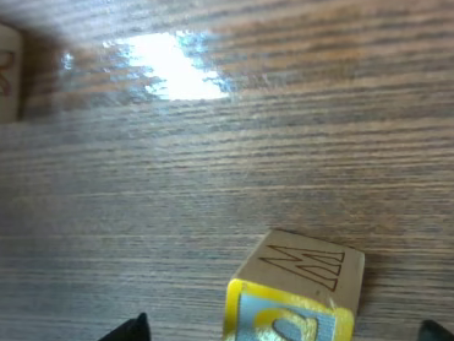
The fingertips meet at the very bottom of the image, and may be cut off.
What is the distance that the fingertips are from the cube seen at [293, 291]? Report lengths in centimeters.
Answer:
1.5
